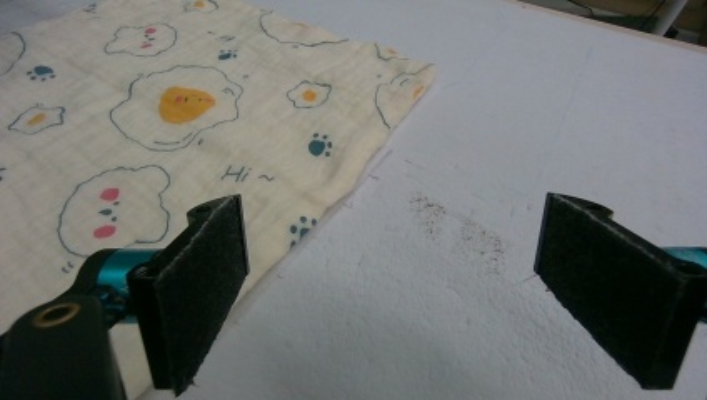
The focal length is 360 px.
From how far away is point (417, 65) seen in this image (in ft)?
0.868

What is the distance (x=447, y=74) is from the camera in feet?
0.850

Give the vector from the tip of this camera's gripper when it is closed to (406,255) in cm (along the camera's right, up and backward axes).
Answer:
(1.4, -1.8, -4.4)

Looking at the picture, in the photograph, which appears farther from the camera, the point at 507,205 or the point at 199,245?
the point at 507,205

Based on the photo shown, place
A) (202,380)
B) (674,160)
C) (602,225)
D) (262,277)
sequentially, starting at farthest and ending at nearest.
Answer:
1. (674,160)
2. (262,277)
3. (202,380)
4. (602,225)

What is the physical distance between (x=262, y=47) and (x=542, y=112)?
0.204 m

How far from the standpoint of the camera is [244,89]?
0.237m

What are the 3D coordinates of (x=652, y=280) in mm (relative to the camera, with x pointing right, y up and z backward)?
(53, -14, -63)

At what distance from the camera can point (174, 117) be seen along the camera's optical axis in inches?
8.43

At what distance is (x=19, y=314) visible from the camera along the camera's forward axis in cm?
12.4

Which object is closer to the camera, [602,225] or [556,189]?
[602,225]

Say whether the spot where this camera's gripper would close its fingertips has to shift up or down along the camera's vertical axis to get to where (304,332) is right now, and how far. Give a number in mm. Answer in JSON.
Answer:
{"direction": "down", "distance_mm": 42}

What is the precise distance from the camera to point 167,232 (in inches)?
6.29

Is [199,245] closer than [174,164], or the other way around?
[199,245]

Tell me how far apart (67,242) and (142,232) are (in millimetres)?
30

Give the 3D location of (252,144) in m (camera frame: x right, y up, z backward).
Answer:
(-0.056, 0.031, -0.201)

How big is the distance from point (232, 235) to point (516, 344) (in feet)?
0.356

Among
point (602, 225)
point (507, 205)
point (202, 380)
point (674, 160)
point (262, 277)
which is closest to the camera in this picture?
point (602, 225)

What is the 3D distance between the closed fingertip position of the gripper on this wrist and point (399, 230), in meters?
0.055

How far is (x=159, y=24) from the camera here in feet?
0.970

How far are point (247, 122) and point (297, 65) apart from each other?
0.233 ft

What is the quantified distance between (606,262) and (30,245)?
0.673ft

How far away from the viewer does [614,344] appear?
72 millimetres

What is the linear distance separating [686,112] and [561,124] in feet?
0.305

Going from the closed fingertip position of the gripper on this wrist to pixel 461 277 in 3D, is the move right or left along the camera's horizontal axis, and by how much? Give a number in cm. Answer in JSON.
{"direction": "right", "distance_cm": 3.6}

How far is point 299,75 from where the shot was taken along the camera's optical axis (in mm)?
250

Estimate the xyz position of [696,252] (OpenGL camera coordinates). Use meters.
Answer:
(0.066, -0.010, -0.069)
